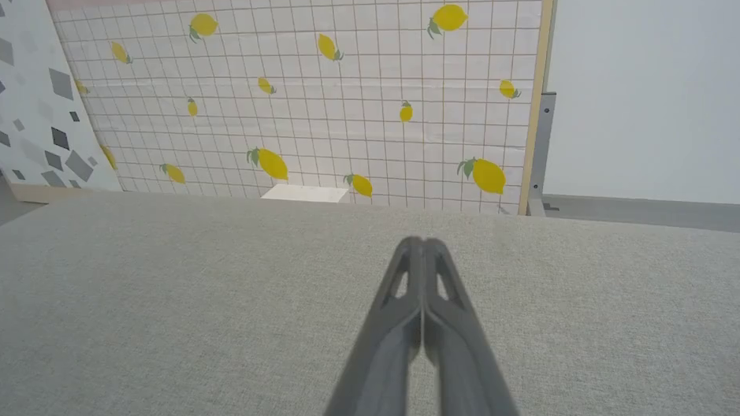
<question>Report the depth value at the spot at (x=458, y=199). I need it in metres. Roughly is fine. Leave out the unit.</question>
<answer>0.97</answer>
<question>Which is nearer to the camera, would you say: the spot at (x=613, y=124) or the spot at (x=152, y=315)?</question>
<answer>spot at (x=152, y=315)</answer>
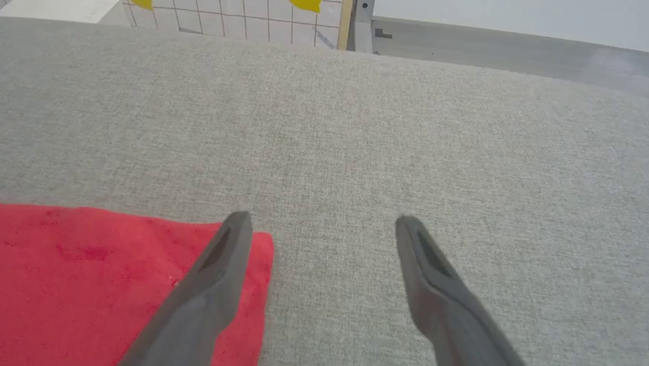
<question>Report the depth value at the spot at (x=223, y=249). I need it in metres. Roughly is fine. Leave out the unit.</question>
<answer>0.09</answer>
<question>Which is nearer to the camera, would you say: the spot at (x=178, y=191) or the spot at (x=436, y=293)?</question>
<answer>spot at (x=436, y=293)</answer>
